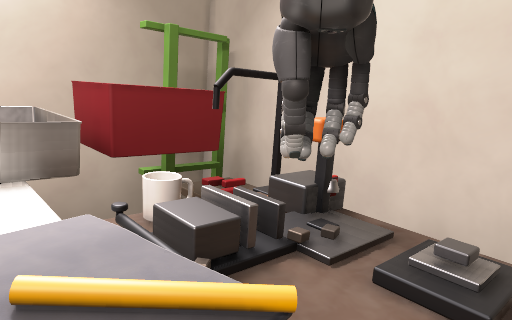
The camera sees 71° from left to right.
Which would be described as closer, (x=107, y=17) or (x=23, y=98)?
(x=23, y=98)

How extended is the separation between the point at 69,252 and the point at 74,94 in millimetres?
1005

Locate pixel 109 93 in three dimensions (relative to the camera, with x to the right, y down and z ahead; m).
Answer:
(-0.424, -0.192, 1.048)

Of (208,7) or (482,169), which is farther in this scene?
(208,7)

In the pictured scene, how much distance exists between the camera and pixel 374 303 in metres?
0.50

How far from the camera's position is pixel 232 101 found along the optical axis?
214.9 centimetres

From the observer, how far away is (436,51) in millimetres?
1283

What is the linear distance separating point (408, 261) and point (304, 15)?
1.487ft

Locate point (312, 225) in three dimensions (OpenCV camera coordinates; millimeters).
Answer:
(114, 132, 731)

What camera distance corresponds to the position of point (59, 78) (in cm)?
176.0

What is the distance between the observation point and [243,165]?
6.944ft

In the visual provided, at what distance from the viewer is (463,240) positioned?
49.69 inches

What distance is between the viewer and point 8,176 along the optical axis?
76.3cm

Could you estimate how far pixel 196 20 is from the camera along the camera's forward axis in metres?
2.20

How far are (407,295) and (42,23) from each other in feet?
6.10

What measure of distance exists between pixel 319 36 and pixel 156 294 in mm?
268

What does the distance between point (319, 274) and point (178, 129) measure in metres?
0.80

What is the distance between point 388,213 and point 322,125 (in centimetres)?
86.6

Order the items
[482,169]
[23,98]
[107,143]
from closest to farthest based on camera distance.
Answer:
[107,143], [482,169], [23,98]

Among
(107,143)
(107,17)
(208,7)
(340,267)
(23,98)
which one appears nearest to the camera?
(340,267)

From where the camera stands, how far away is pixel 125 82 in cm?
197.8

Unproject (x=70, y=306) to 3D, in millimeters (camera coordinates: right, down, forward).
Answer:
(-169, 133, 330)

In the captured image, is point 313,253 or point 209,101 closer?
point 313,253
